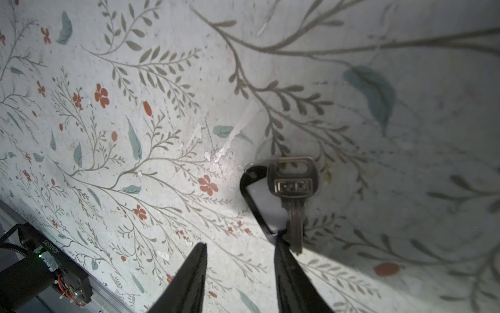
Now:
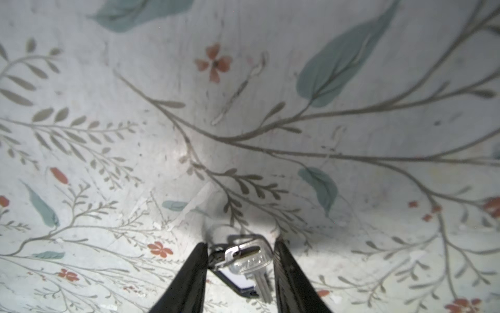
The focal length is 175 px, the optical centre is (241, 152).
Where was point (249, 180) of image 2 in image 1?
[290, 92]
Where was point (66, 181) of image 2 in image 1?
[151, 113]
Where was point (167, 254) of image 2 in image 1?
[213, 191]
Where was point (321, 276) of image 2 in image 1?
[385, 237]
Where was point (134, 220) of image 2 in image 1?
[190, 150]
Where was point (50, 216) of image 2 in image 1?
[137, 149]
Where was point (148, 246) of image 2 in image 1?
[198, 180]
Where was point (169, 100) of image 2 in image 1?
[225, 20]
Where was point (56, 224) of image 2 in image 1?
[140, 157]
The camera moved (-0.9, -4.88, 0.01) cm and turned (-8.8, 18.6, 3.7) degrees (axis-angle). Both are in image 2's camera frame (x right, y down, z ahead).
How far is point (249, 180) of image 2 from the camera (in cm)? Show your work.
Same point in image 1: (290, 92)
Lens distortion: small
With the camera's turn undone = (290, 92) rotated by (8.8, -18.6, -3.7) degrees = (228, 61)
Parallax in y = 61 - 180 = -119 px
Pixels from centre = 61 - 152 = -91 px
Depth = (focal length × move down - pixels from centre × move ahead) / parallax = (175 × (-4.88) - (-91) × 0.01) / (-119) = (-854 - (-0.91)) / (-119) = -853.09 / (-119) = 7.2 cm
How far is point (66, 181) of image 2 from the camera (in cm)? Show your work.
Same point in image 1: (151, 113)
Lens distortion: small
With the camera's turn undone = (151, 113) rotated by (8.8, -18.6, -3.7) degrees = (48, 78)
Parallax in y = 78 - 181 = -103 px
Pixels from centre = 78 - 152 = -74 px
Depth = (focal length × move down - pixels from centre × move ahead) / parallax = (175 × (-4.88) - (-74) × 0.01) / (-103) = (-854 - (-0.74)) / (-103) = -853.26 / (-103) = 8.3 cm
